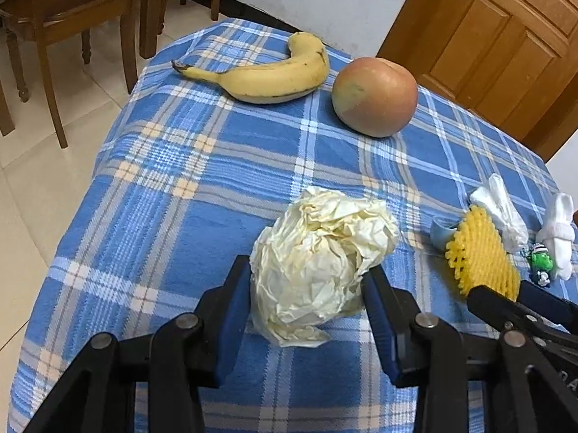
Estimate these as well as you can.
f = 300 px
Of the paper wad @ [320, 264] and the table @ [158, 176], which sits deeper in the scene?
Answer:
the table
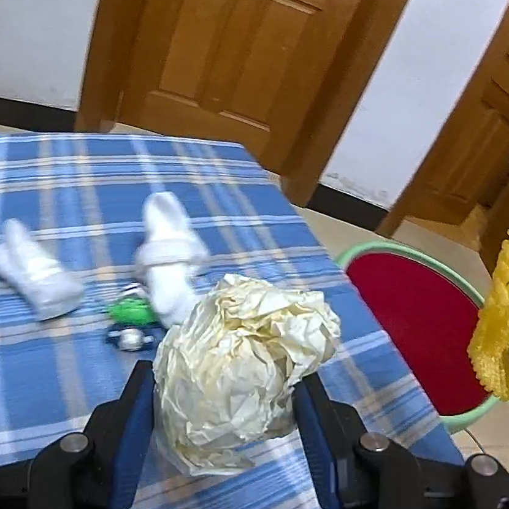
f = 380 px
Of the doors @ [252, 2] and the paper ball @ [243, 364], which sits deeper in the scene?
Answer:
the doors
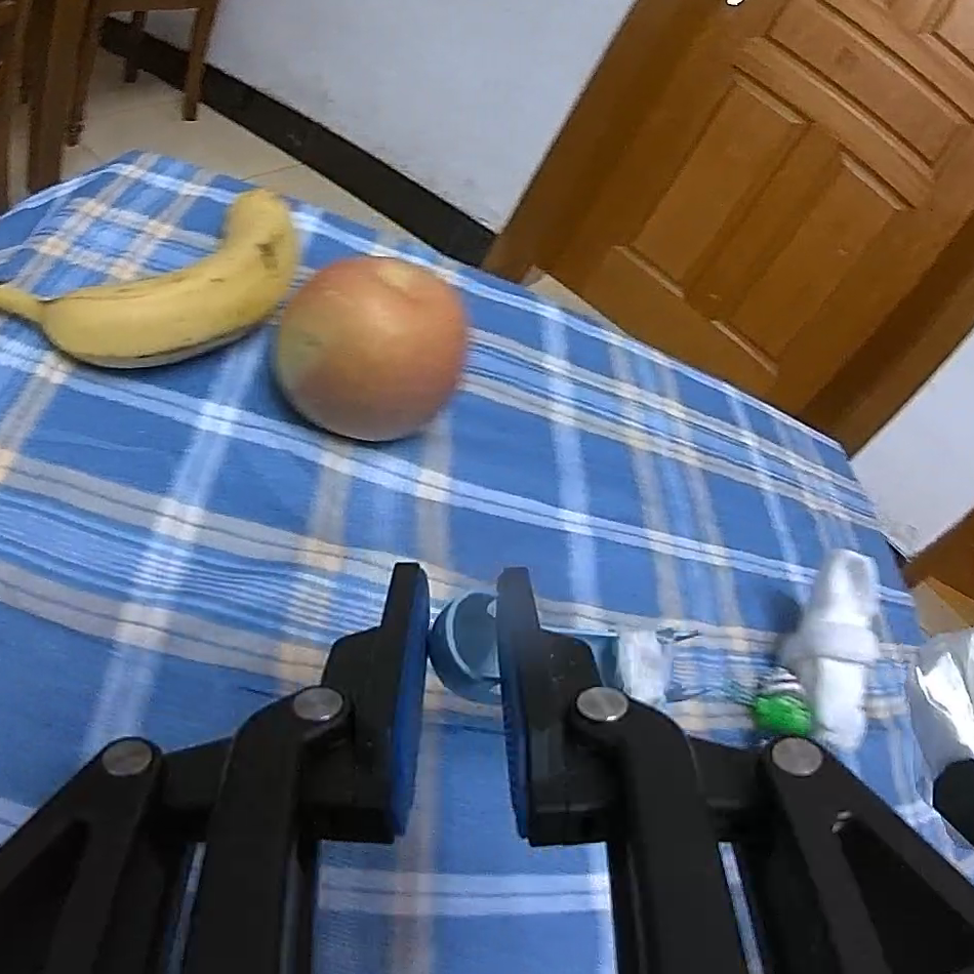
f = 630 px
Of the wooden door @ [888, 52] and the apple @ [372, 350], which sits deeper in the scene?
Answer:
the wooden door
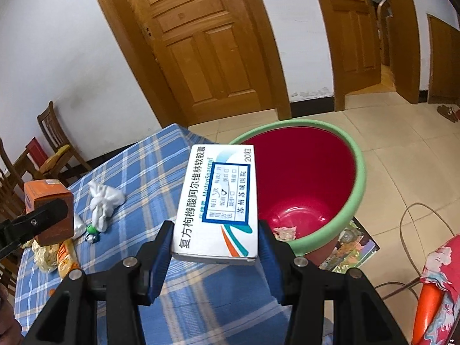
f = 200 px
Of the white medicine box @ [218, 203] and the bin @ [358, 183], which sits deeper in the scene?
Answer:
the bin
